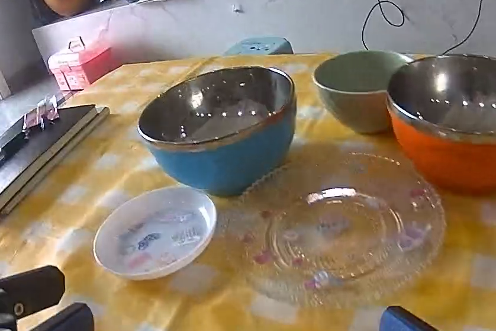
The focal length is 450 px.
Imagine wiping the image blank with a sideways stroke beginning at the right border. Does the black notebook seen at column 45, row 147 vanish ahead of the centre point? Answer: no
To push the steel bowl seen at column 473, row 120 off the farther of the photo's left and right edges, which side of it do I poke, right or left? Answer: right
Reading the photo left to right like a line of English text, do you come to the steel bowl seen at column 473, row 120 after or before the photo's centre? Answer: after
